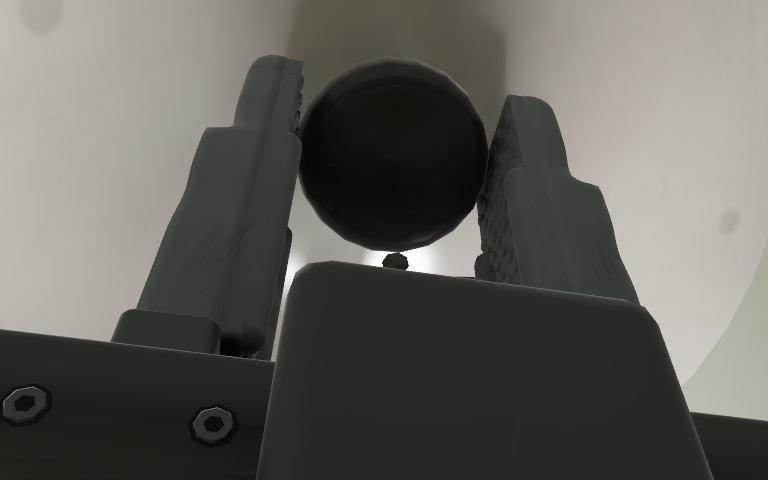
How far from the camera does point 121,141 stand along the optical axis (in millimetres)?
175

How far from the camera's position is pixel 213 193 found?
0.355 ft

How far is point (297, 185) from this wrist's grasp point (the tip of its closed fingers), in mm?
32

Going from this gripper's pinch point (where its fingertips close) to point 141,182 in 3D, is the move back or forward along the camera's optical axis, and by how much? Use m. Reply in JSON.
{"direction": "forward", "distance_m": 0.020}

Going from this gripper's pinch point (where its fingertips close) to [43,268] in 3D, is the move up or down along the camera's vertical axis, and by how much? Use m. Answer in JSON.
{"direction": "down", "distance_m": 0.032}

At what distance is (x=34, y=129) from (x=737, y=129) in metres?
0.191

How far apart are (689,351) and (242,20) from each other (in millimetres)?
163

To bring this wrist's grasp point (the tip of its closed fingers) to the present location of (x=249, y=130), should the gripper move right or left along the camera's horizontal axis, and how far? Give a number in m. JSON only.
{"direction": "left", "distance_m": 0.026}

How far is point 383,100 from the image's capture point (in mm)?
142

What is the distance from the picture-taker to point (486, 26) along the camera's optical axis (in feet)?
0.554

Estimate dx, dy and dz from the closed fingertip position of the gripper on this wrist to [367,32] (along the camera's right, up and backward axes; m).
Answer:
(-0.007, 0.025, -0.010)

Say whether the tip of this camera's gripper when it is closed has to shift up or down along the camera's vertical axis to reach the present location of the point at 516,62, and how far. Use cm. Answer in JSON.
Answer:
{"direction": "up", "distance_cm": 1.9}

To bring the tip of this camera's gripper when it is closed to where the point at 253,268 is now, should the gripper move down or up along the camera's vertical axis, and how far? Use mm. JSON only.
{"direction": "down", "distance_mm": 29}

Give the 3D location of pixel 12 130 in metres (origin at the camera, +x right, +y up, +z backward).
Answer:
(-0.097, 0.029, -0.182)

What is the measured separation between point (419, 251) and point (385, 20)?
0.058 metres

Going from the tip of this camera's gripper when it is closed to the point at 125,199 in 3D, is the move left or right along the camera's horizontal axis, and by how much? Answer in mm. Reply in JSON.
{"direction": "left", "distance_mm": 69}

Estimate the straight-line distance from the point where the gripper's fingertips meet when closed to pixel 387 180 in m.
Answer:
0.017

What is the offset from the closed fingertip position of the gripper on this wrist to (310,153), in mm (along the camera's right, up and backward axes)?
(-18, -7, 12)

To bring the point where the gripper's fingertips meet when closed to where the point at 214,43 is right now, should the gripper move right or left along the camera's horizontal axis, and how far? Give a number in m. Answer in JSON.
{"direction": "left", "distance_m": 0.043}

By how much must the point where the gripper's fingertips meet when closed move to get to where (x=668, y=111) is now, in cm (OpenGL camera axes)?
(7.3, 1.0, -2.9)
